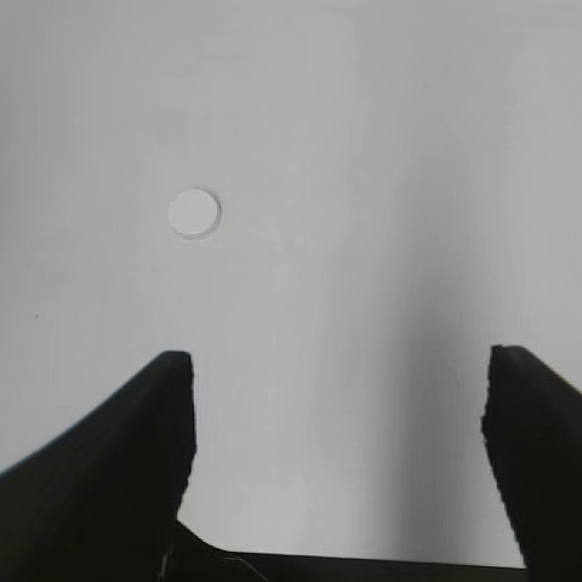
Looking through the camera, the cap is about 47.3 cm away.
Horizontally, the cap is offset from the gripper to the left.
